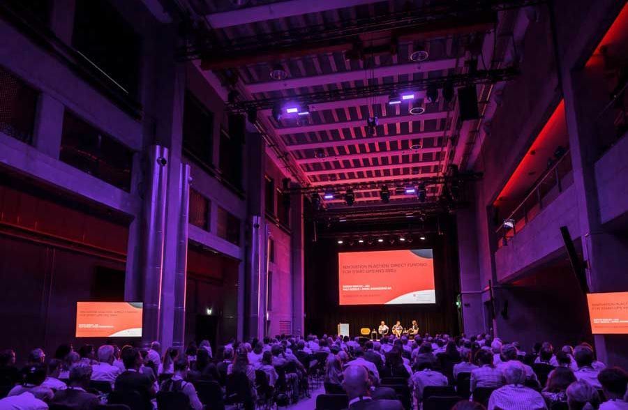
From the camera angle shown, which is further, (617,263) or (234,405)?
(617,263)

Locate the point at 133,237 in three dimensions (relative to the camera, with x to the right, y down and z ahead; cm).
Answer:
(-377, 68, 1039)

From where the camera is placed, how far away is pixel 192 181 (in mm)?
12812

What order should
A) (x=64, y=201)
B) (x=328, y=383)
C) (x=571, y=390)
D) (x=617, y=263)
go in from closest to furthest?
1. (x=571, y=390)
2. (x=328, y=383)
3. (x=617, y=263)
4. (x=64, y=201)

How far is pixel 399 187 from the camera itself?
75.9ft

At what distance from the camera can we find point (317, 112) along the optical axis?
1717 centimetres

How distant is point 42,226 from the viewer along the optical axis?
1045cm

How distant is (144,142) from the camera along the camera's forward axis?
11.1 m

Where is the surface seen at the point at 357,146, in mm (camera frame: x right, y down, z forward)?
(1793, -2424, 20438)

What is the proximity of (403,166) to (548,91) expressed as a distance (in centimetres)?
1264

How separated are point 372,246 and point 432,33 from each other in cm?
1978

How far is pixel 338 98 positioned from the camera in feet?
46.3

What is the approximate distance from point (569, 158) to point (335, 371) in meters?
8.91

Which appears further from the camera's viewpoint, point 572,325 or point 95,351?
point 572,325

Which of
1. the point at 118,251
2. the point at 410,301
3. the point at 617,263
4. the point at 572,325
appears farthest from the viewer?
the point at 410,301

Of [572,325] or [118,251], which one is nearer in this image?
[118,251]

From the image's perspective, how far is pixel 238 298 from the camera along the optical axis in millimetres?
16609

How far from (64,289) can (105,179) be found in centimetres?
292

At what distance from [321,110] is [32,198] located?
958cm

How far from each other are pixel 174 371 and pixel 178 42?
8.58 m

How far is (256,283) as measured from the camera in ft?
55.4

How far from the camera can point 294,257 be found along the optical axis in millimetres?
24312

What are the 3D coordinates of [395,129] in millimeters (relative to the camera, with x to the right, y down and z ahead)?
(3077, -2841, 18656)
